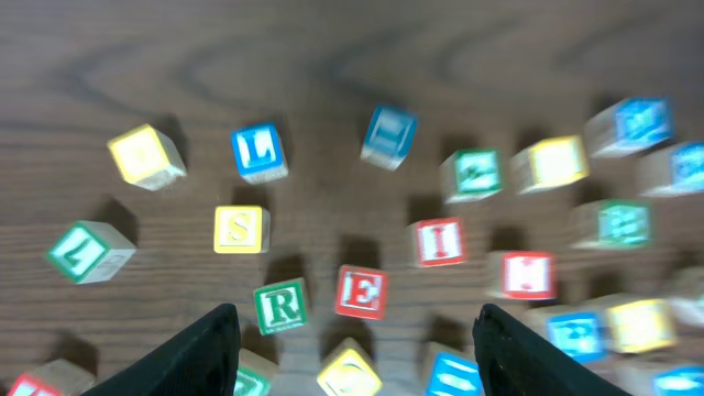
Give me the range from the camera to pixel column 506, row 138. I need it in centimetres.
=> about 28.0 centimetres
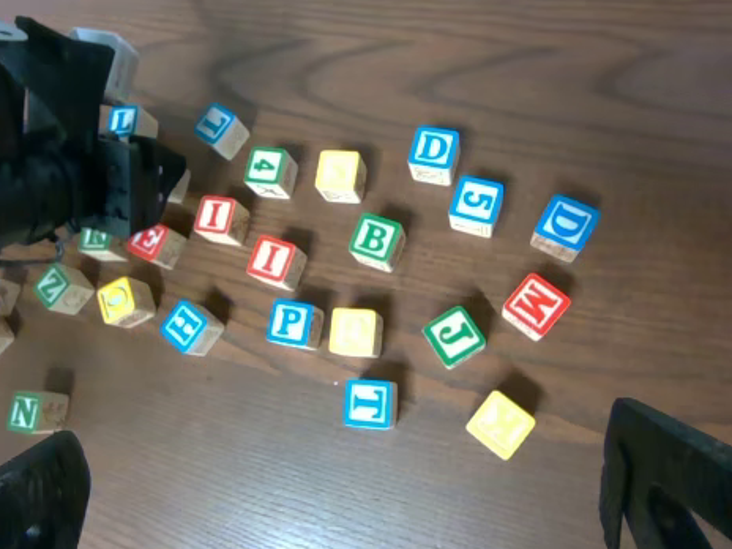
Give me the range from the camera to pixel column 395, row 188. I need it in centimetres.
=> about 39.6 centimetres
